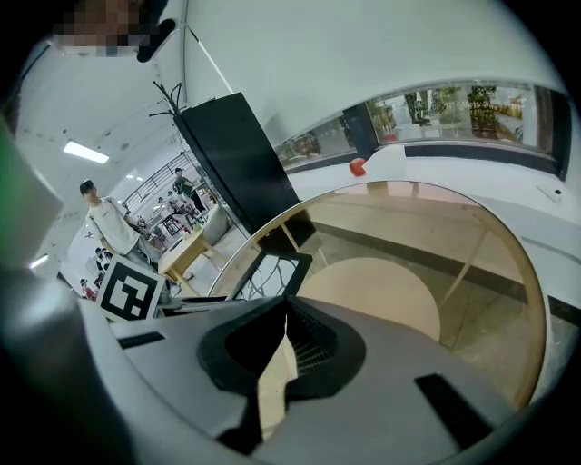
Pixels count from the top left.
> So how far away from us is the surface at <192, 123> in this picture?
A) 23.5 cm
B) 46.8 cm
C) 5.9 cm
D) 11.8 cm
B)
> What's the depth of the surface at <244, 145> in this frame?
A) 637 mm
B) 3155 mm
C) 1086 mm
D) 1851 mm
A)
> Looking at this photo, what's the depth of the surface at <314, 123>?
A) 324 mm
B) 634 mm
B)
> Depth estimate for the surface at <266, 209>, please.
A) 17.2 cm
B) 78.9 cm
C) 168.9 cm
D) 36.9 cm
B)
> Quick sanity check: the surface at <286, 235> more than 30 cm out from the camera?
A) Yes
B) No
A)
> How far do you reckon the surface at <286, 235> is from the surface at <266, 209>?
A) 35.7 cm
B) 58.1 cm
A)
